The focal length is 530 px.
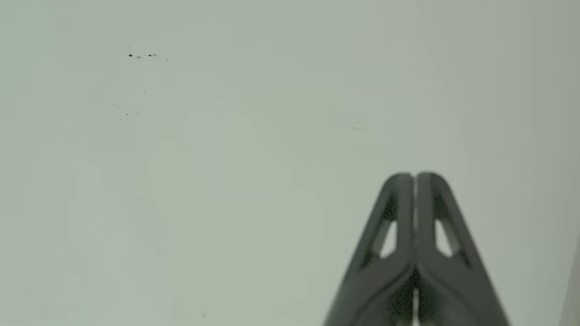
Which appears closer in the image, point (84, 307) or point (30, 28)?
point (30, 28)

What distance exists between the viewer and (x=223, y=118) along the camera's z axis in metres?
0.715

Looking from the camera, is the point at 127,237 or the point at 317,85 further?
the point at 127,237

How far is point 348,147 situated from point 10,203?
1.678 ft

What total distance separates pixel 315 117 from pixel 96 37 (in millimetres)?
272

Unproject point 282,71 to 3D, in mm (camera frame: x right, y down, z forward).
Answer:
(-9, -112, 659)

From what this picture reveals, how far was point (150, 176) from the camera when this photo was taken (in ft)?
2.593

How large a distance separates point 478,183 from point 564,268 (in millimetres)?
213

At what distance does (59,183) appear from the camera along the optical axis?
2.711 ft

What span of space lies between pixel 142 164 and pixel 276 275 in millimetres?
263

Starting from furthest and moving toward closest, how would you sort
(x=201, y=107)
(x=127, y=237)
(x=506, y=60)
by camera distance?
1. (x=127, y=237)
2. (x=201, y=107)
3. (x=506, y=60)

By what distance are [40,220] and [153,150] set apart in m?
0.241

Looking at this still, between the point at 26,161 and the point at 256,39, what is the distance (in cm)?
39.0

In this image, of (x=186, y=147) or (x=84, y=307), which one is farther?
(x=84, y=307)

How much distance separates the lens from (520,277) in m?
0.776

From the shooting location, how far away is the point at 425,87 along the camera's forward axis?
2.052 feet

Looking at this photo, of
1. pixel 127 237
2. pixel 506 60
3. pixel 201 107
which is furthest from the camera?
pixel 127 237

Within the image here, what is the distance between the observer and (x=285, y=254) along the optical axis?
83.5 centimetres

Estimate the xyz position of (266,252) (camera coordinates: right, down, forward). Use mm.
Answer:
(-35, 136, 838)

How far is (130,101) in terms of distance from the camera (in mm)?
725

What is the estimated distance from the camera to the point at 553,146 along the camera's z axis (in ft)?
2.055

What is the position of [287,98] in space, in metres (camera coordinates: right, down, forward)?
(-0.002, -0.082, 0.680)

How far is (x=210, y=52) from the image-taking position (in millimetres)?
665
